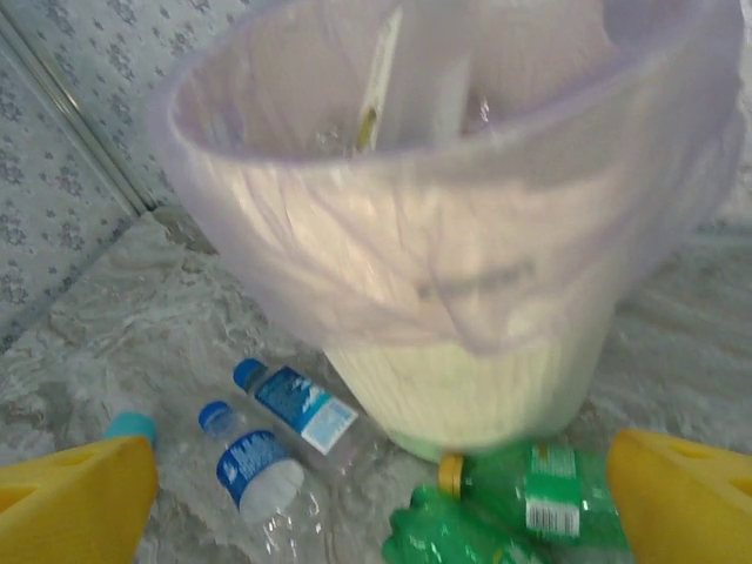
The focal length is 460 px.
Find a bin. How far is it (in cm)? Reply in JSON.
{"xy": [470, 235], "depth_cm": 16.0}
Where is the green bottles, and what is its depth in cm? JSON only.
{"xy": [529, 494], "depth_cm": 28.9}
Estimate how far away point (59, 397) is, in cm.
52.7
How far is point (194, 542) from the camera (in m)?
0.376
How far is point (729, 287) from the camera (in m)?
0.421
